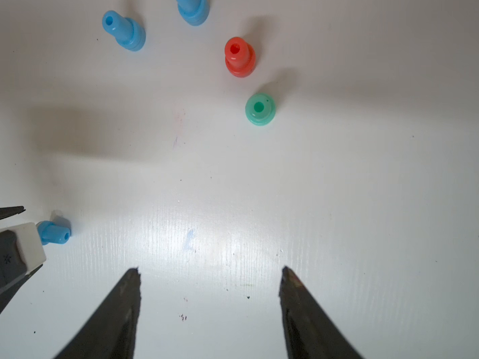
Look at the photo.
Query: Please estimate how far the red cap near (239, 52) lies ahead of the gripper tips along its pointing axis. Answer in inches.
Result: About 4.9 inches
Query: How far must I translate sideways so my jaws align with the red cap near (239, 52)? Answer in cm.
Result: 2.1 centimeters to the right
